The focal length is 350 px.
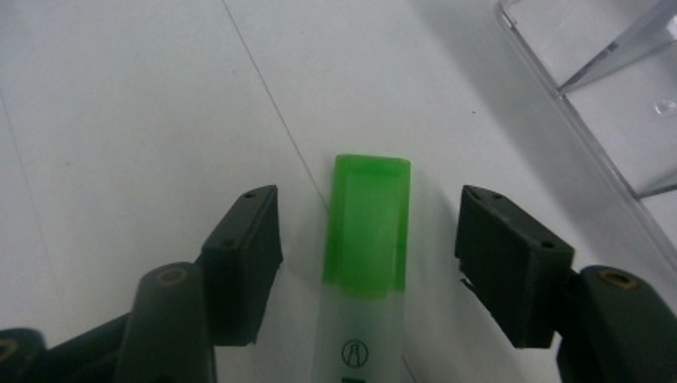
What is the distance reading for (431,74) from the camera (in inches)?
4.93

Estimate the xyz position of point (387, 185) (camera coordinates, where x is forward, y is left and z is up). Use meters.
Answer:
(0.102, -0.014, 0.002)

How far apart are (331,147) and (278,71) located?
1.43 inches

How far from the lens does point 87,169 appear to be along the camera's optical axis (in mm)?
123

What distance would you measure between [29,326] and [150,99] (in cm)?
8.6

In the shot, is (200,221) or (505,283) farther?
(200,221)

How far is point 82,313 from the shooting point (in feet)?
0.369

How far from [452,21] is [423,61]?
20 mm

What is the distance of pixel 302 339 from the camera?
0.108 m

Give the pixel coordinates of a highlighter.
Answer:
(363, 272)

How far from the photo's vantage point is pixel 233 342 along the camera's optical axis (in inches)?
2.75

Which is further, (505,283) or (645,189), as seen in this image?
(645,189)

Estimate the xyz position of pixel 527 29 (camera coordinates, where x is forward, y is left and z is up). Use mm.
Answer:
(127, -70, 59)

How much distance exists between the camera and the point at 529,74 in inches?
4.86

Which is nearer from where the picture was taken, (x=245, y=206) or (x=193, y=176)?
(x=245, y=206)

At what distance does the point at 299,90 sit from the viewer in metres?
0.126

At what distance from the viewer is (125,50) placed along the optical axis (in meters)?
0.133

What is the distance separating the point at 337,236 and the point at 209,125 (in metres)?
0.064
